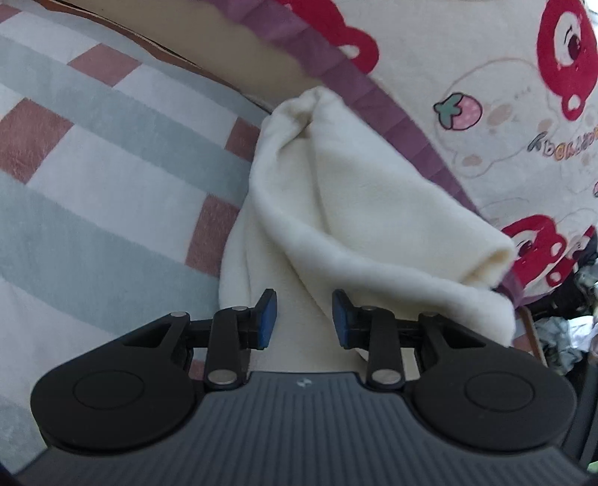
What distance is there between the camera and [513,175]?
0.392m

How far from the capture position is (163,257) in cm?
17.6

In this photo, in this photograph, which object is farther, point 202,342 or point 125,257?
point 125,257

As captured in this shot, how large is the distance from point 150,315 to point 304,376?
0.136 meters

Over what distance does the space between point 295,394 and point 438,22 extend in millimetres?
383

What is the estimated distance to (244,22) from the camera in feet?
0.822

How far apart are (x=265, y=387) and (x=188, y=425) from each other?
0.021 meters

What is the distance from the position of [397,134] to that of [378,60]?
115 mm

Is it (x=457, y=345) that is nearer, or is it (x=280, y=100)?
(x=457, y=345)

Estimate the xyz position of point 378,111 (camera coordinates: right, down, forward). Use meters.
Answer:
(0.103, -0.166, 0.337)

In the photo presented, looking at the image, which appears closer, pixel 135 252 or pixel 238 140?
pixel 135 252

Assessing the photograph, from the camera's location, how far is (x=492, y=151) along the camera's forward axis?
1.187 feet

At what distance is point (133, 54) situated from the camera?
0.223 meters

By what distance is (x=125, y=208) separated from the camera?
0.169m

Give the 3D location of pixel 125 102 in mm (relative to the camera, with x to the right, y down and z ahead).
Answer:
(-163, -123, 197)

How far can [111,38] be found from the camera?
0.205 metres

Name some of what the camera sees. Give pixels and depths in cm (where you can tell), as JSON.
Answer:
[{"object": "checked blanket", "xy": [93, 168], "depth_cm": 15.8}, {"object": "cream fleece garment", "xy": [336, 209]}, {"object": "cream blanket", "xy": [380, 205]}]

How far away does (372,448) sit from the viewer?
0.039m
